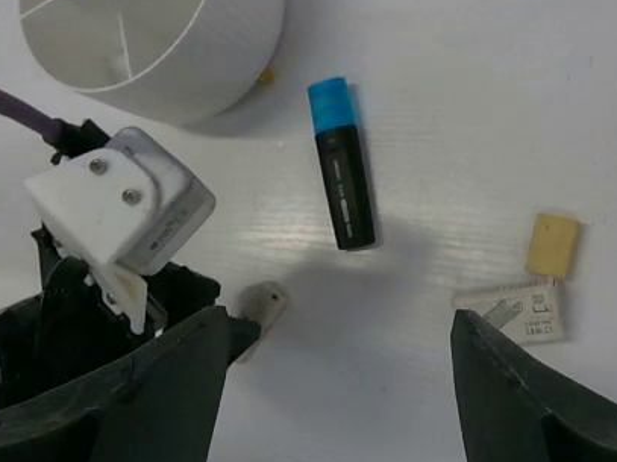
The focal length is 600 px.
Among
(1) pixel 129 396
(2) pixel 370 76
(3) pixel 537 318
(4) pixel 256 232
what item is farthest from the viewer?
(4) pixel 256 232

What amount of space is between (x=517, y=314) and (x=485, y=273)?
3.5cm

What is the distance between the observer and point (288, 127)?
0.39m

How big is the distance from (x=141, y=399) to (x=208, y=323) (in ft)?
0.13

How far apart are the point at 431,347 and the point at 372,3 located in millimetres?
216

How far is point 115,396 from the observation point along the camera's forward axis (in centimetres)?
8.9

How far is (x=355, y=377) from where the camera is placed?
1.157ft

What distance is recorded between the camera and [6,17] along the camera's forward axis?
530 mm

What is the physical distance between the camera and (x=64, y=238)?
0.23 metres

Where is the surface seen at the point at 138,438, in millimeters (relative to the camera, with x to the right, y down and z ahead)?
(-26, 32, 93)

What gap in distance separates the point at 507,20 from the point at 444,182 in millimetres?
100

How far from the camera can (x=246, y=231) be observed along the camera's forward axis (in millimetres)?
399

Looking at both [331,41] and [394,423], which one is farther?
[331,41]

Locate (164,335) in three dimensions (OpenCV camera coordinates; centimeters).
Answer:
(-2.8, 2.1, 11.9)

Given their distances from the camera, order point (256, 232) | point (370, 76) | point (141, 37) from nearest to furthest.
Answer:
point (141, 37), point (370, 76), point (256, 232)

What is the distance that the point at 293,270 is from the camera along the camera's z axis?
1.246 feet

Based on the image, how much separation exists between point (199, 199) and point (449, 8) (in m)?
0.21

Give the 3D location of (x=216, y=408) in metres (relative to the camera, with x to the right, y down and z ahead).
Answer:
(-0.021, 0.041, 0.139)

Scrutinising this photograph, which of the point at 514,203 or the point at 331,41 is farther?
the point at 331,41

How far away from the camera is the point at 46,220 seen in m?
0.23

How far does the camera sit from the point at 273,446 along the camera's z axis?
37.3cm

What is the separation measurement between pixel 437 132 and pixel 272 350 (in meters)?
0.17

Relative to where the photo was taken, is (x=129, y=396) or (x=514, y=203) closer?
(x=129, y=396)
